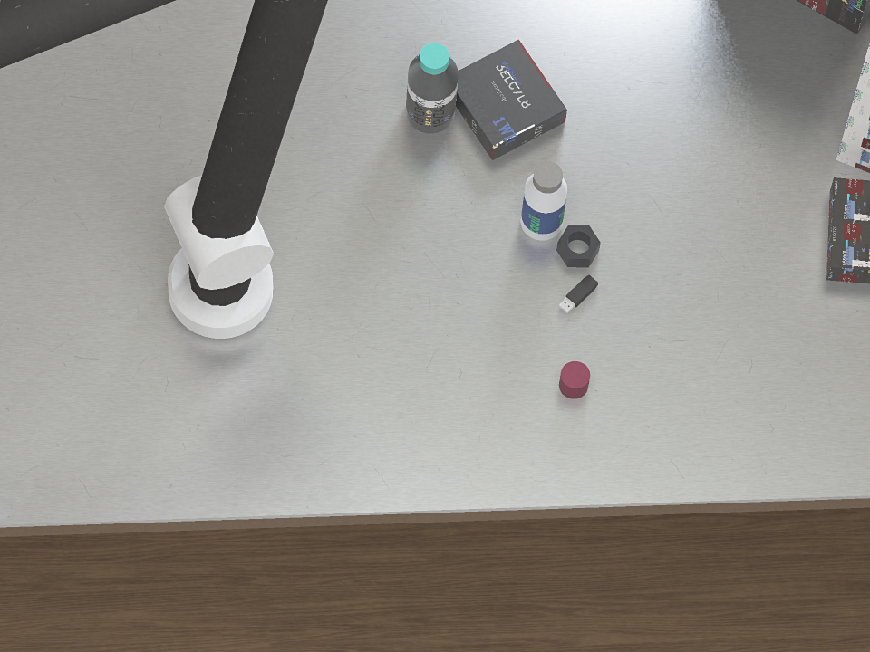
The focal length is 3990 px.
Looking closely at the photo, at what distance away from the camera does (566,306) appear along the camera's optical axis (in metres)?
4.101

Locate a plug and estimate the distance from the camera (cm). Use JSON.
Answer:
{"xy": [578, 293], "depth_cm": 410.5}

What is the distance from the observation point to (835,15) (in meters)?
4.245

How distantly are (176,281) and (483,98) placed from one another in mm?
383

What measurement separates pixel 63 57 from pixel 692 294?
2.324 feet

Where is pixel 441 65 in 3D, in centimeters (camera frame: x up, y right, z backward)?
(26.6, 0.7, -407.7)

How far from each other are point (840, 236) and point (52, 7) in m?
1.005

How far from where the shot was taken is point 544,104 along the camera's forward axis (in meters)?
4.170

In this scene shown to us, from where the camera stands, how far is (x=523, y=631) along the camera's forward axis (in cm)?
494.3

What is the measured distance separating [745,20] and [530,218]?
351 mm

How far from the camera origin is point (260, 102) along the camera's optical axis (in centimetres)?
369.3

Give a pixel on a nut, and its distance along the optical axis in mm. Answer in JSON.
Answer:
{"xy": [582, 235], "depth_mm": 4129}

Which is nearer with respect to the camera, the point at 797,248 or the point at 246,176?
the point at 246,176

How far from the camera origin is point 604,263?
13.548 feet

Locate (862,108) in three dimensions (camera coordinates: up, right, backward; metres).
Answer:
(0.222, 0.436, -4.070)

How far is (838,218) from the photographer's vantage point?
13.524 ft

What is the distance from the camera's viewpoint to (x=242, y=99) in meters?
3.702

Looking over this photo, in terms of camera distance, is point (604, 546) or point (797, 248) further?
point (604, 546)

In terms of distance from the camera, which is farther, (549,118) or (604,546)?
(604,546)
